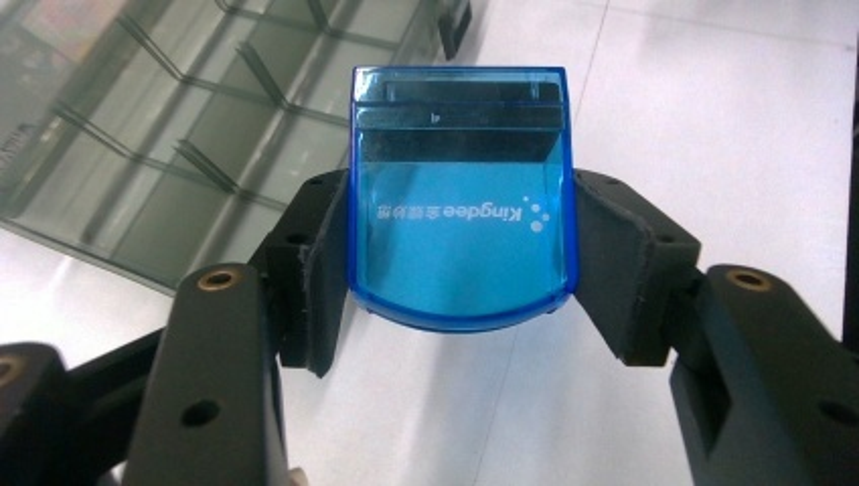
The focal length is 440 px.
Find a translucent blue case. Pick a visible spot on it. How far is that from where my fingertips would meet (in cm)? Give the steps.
Where the fingertips would meet: at (449, 224), depth: about 10.8 cm
Translucent blue case: at (462, 258), depth: about 9.7 cm
Ahead = object depth - fingertip depth = 9.7 - 10.8 = -1.1 cm
Right of the fingertips: about 0.3 cm
Down from the fingertips: about 0.8 cm
Straight-line distance = sqrt(ahead^2 + right^2 + down^2) = sqrt((-1.1)^2 + 0.3^2 + 0.8^2) = 1.4 cm
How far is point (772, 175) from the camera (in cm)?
18.0
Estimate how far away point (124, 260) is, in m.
0.155
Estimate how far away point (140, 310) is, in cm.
18.9
